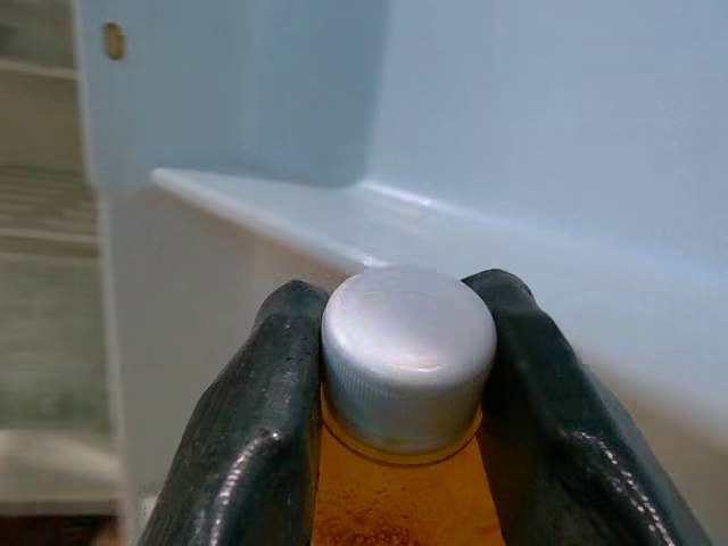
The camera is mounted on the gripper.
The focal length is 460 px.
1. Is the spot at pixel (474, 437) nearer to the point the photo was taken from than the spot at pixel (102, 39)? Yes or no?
Yes.
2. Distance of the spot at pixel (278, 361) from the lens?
Roughly 6.4 cm.
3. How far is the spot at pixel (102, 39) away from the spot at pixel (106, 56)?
Roughly 0.7 cm.
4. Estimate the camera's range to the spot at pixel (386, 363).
Roughly 6.5 cm.
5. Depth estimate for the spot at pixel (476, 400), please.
Roughly 7.0 cm.
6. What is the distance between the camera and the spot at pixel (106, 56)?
Roughly 20.3 cm.
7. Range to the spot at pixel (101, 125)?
Roughly 21.2 cm.
